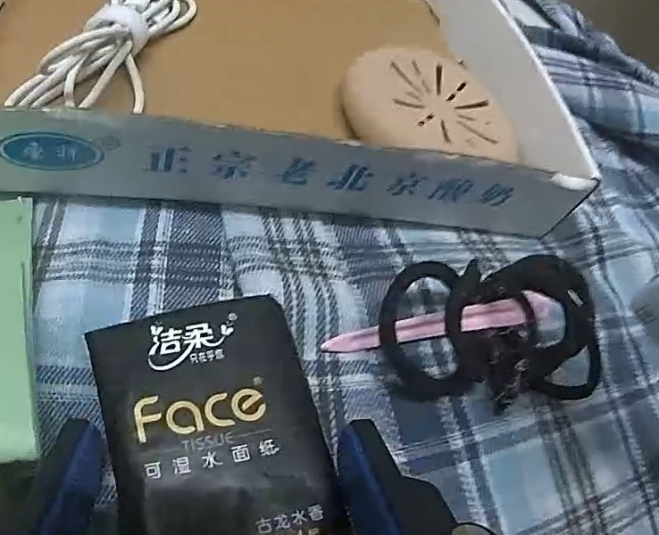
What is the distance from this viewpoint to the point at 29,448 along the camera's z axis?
9.0 cm

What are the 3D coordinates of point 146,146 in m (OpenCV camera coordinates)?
(-0.050, -0.034, 0.144)

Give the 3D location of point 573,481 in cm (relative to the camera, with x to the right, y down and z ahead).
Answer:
(8.5, 6.9, 16.1)

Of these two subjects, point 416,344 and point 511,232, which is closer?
point 416,344

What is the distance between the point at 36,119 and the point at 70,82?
5.1 cm

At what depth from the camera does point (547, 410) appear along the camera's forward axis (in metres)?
0.174

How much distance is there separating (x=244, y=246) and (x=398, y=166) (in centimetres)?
5.4

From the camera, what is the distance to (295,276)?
0.164 meters

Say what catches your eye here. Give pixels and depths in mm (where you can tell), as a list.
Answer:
- black tissue pack (217, 433): 110 mm
- cardboard box (239, 175): 162 mm
- tan slotted disc (431, 108): 220 mm
- coiled white cable (110, 45)

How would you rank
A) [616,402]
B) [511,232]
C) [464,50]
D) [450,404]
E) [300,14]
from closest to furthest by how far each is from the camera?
[450,404], [616,402], [511,232], [300,14], [464,50]

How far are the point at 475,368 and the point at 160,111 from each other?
141 mm

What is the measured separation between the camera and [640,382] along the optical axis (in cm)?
19.9

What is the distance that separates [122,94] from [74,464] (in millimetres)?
144

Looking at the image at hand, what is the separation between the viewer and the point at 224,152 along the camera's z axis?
15.2 cm

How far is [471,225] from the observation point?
207 mm

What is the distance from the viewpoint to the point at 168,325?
0.122 meters

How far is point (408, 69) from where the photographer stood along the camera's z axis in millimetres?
227

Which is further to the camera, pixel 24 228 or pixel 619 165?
pixel 619 165
